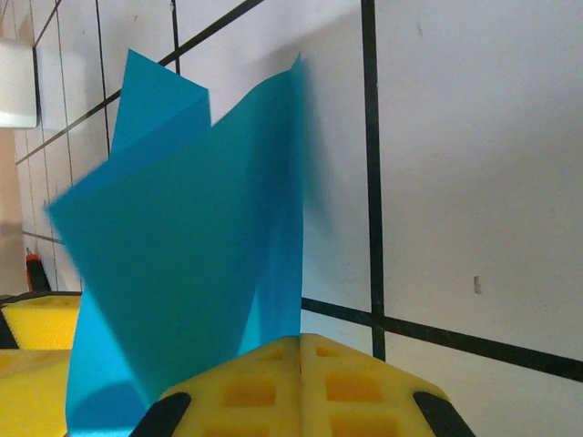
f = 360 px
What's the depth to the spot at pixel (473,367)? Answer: 7.8 cm, roughly.
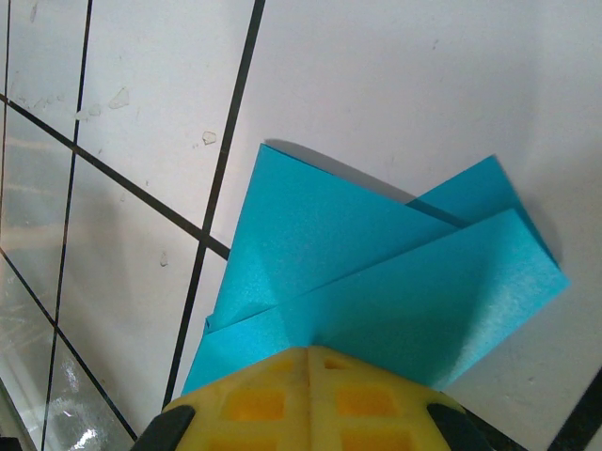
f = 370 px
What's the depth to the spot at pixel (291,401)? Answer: 6.5 cm, roughly.
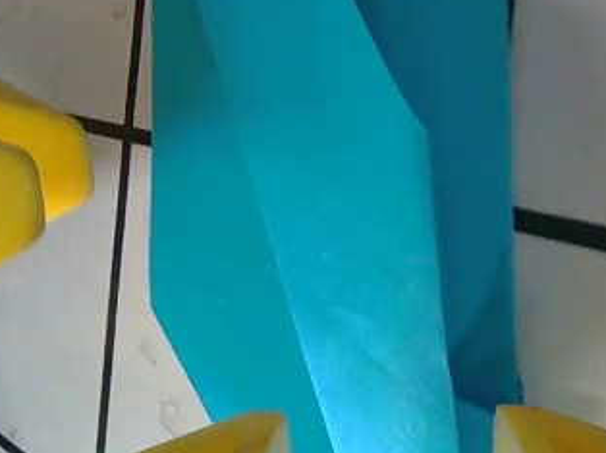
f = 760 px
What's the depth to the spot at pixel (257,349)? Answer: 16.1 cm, roughly.
